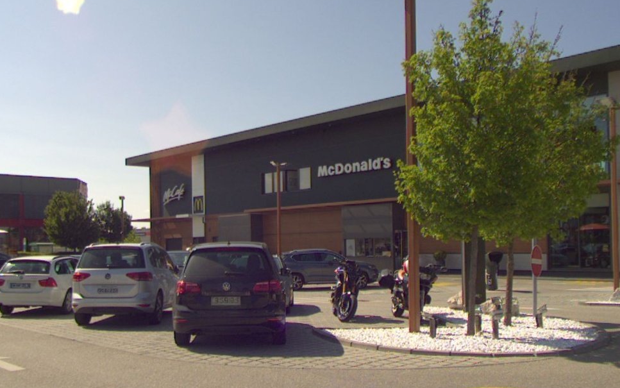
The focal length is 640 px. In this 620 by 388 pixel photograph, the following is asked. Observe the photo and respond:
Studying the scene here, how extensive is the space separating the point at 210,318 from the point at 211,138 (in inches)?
1490

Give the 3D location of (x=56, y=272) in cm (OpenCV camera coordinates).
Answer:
(-604, 180, 1448)

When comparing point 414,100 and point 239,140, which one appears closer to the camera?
point 414,100

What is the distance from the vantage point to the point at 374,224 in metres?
36.7

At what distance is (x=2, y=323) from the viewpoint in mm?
12364

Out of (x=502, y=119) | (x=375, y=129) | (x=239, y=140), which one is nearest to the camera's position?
(x=502, y=119)

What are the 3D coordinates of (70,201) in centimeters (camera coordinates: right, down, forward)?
(-2121, 61, 5420)

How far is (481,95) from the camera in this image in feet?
31.2

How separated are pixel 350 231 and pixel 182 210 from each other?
18462 millimetres

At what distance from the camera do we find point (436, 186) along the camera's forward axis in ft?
32.2

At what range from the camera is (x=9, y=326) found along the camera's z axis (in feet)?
38.7

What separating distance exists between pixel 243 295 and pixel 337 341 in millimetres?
1752

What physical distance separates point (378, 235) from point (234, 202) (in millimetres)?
13970

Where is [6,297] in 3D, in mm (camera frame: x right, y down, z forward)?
(-7077, 2302, 13975)

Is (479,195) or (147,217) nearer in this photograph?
(479,195)

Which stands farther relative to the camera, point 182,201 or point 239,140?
point 182,201

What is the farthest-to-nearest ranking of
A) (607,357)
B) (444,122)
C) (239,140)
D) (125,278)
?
1. (239,140)
2. (125,278)
3. (444,122)
4. (607,357)

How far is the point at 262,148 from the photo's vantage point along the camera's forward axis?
44.9 meters

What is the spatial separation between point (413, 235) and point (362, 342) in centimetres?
207

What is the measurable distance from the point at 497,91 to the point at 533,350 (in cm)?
347

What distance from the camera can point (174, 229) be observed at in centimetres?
5186

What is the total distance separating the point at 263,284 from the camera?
917cm

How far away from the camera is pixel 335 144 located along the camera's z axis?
40.5 m
